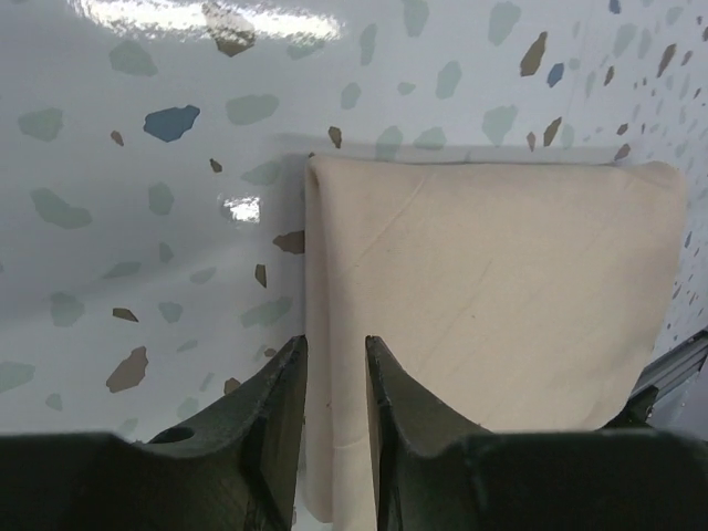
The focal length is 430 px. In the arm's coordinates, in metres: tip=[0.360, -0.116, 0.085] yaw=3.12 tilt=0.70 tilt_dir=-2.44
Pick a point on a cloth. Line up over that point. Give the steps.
Cloth: pixel (514, 282)
Spot straight below the gripper: (267, 275)
Gap right in the image ≈ 0.118 m
Gap up in the image ≈ -0.014 m
Image right, in the arm's axes = (cos(yaw), sin(yaw)) = (cos(3.12), sin(3.12)) = (-1.000, 0.022)
Image up, in the arm's axes = (-sin(yaw), cos(yaw)) = (-0.022, -1.000)
Move = gap right · image right + gap up · image up = 0.118 · (-1.000, 0.022) + (-0.014) · (-0.022, -1.000) = (-0.118, 0.017) m
New position = tip + move = (0.360, -0.116) + (-0.118, 0.017) = (0.242, -0.099) m
Length of the move = √((-0.118)² + 0.017²) = 0.119 m
Already lined up (within 0.02 m)? 0.119 ≥ 0.02, so no
